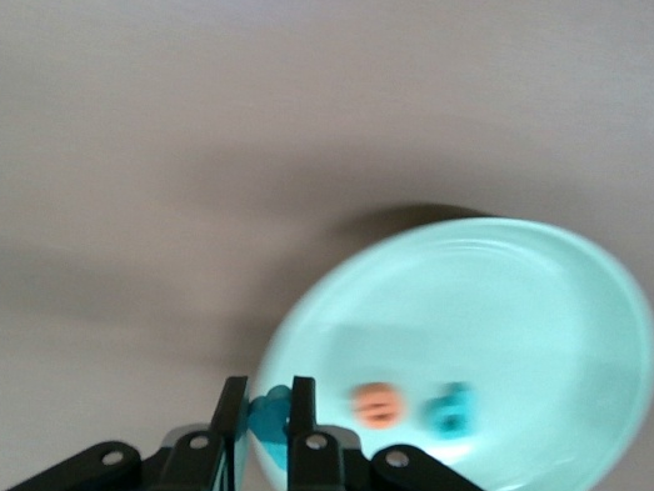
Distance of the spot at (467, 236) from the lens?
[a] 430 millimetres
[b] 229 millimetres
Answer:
b
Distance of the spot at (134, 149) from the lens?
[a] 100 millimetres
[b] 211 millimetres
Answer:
b
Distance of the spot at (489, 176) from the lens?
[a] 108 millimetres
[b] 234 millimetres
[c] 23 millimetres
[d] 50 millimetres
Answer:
b
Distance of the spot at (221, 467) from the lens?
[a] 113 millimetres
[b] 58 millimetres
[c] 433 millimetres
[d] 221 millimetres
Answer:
a
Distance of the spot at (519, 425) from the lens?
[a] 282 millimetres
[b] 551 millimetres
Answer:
a
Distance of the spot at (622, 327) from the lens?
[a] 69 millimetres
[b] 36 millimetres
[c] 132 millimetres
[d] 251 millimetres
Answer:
d
